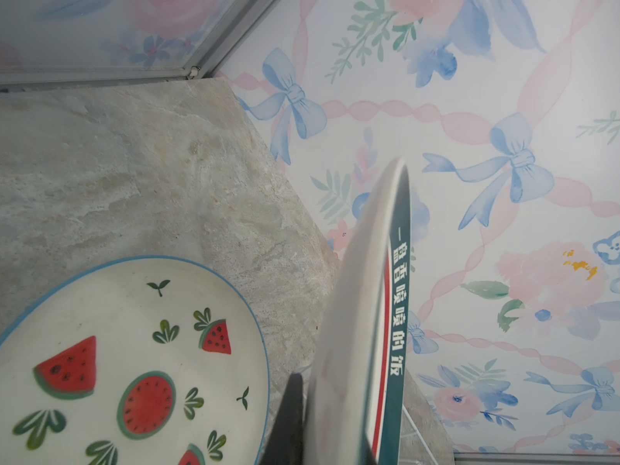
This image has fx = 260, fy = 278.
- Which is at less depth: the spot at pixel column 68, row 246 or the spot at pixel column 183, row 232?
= spot at pixel column 68, row 246
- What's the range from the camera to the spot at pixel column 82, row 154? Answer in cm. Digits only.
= 24.6
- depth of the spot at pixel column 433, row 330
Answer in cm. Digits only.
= 61.9
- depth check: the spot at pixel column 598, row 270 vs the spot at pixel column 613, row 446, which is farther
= spot at pixel column 613, row 446
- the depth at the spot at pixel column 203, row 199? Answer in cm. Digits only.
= 34.0
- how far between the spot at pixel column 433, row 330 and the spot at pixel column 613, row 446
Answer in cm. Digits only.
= 53.2
